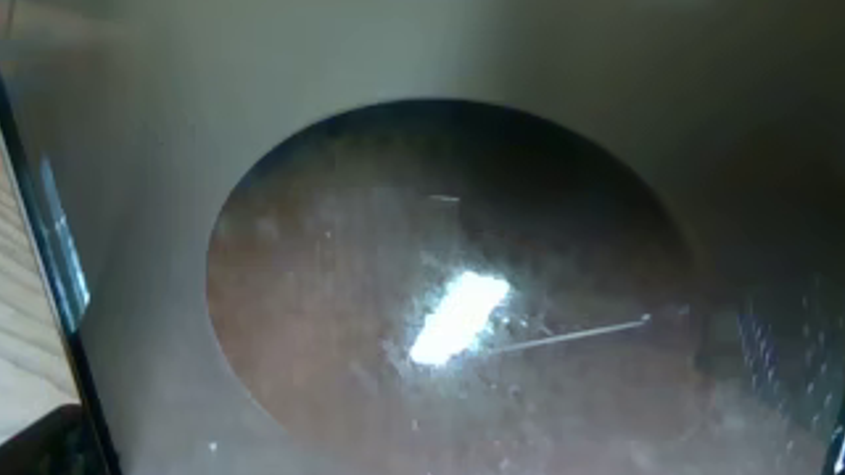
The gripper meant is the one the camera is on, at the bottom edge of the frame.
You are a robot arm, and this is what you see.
Operator: Fingertips: closer than 2.3 inches to the phone at (463, 183)? Reply YES or NO.
Robot: YES.
